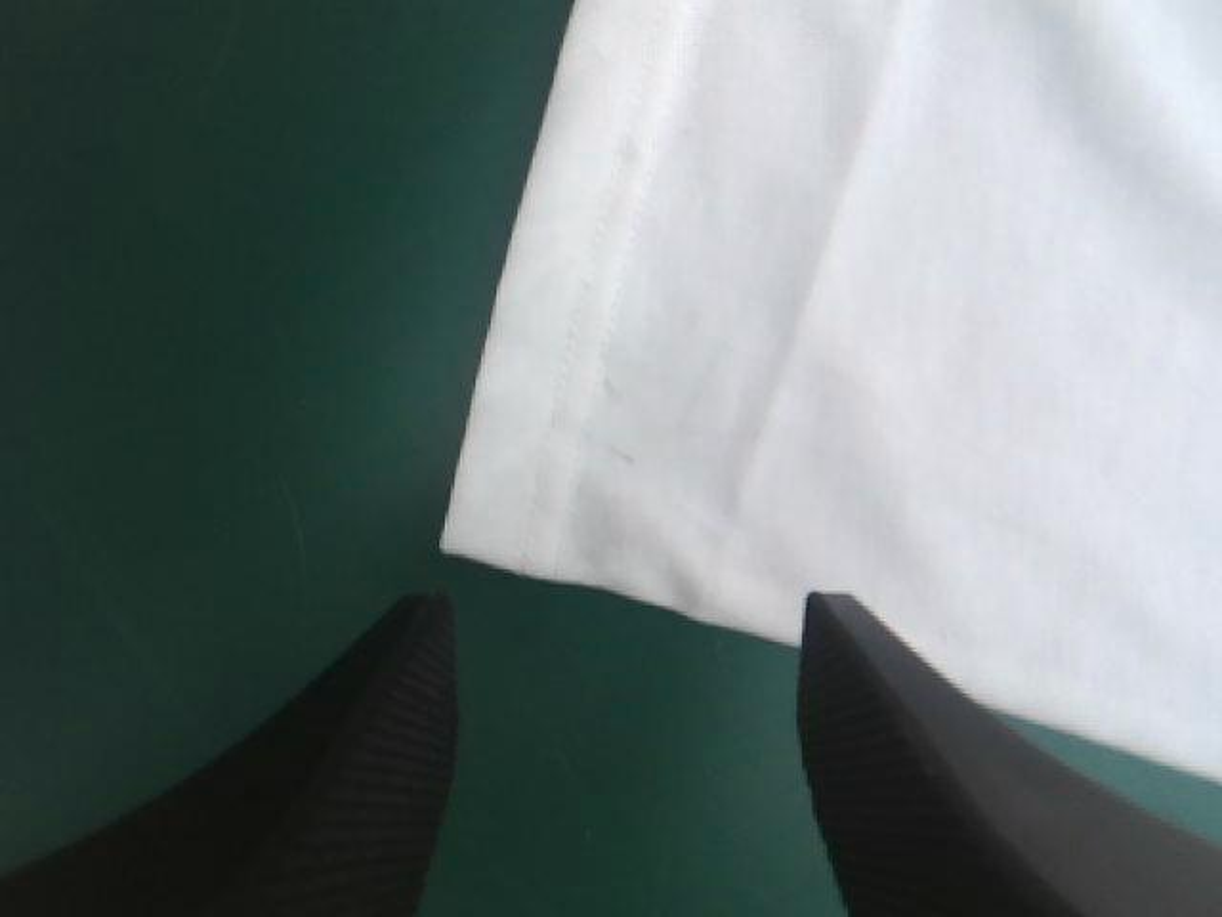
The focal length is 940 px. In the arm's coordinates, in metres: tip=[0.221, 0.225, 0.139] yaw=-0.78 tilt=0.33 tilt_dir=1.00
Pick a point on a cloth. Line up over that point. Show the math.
Cloth: pixel (860, 310)
Spot straight below the gripper: (635, 577)
Gap right in the image ≈ 0.038 m
Gap up in the image ≈ 0.049 m
Image right, in the arm's axes = (cos(yaw), sin(yaw)) = (cos(-0.78), sin(-0.78)) = (0.711, -0.703)
Image up, in the arm's axes = (-sin(yaw), cos(yaw)) = (0.703, 0.711)
Move = gap right * image right + gap up * image up = 0.038 * (0.711, -0.703) + 0.049 * (0.703, 0.711) = (0.061, 0.008) m
Target = tip + move = (0.221, 0.225) + (0.061, 0.008) = (0.282, 0.233) m
Distance to move = sqrt(0.061^2 + 0.008^2) = 0.062 m
Lined up before moving (within 0.02 m)? 0.062 >= 0.02, so no
